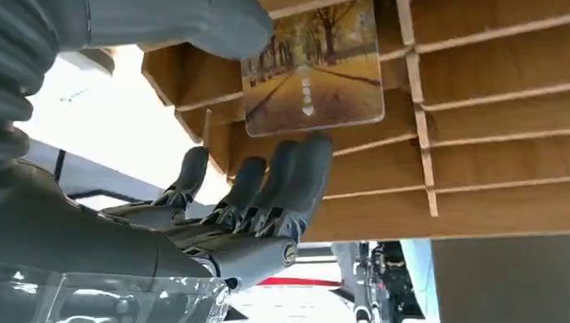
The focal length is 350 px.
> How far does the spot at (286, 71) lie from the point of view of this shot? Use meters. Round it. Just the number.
0.14
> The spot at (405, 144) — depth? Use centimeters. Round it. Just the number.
19
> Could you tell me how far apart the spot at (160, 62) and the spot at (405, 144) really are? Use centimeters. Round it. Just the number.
13
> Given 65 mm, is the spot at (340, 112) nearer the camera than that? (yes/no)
no
